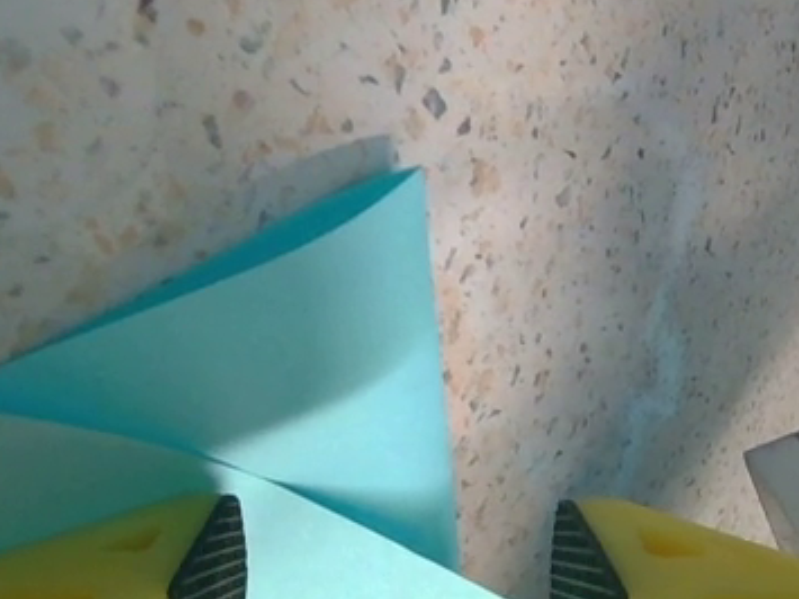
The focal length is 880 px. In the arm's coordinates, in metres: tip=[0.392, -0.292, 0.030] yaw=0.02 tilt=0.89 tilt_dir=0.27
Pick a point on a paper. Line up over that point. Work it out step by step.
Paper: at (320, 352)
Going straight down, the gripper lands at: (282, 476)
Gap right in the image ≈ 0.006 m
Gap up in the image ≈ 0.014 m
Image right, in the arm's axes = (cos(yaw), sin(yaw)) = (cos(0.02), sin(0.02)) = (1.000, 0.020)
Image up, in the arm's axes = (-sin(yaw), cos(yaw)) = (-0.020, 1.000)
Move = gap right × image right + gap up × image up = 0.006 × (1.000, 0.020) + 0.014 × (-0.020, 1.000) = (0.006, 0.014) m
Target = tip + move = (0.392, -0.292) + (0.006, 0.014) = (0.398, -0.278) m
Distance to move = √(0.006² + 0.014²) = 0.015 m
Lined up before moving (within 0.02 m)? 0.015 < 0.02, so yes
